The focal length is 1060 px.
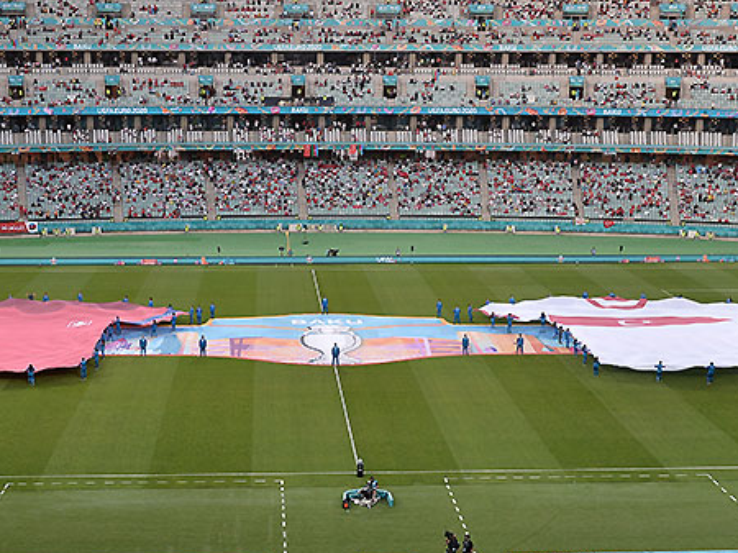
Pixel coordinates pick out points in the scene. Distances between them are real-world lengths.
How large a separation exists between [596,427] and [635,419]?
217cm

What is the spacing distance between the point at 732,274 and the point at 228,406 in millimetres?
43401

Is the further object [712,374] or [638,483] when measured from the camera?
[712,374]

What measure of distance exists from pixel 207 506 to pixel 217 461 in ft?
13.7

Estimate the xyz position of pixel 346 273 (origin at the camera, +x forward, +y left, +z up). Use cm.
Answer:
(7378, 157, 23)

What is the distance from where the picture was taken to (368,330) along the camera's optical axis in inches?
2270

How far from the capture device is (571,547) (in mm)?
31406

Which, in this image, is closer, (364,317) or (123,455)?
(123,455)

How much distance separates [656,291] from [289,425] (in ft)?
111

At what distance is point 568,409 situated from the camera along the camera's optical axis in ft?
147

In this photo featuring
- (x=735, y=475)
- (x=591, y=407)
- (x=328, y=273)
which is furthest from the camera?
(x=328, y=273)

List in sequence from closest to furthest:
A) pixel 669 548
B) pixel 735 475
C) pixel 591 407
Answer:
1. pixel 669 548
2. pixel 735 475
3. pixel 591 407

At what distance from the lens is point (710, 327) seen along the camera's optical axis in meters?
54.7

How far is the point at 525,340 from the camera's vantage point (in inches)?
2208

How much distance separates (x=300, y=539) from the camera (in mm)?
31792

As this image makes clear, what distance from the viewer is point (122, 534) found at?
1248 inches

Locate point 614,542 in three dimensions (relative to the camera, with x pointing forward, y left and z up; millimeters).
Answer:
(31852, -7297, -7928)

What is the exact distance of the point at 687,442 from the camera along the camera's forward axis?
40.8 meters

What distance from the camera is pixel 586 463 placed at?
38452mm

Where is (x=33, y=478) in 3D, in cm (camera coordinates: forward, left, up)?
(3610, 1165, -701)

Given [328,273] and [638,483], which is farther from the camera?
[328,273]

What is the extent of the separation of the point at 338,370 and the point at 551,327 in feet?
46.9

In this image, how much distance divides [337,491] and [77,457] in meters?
9.92
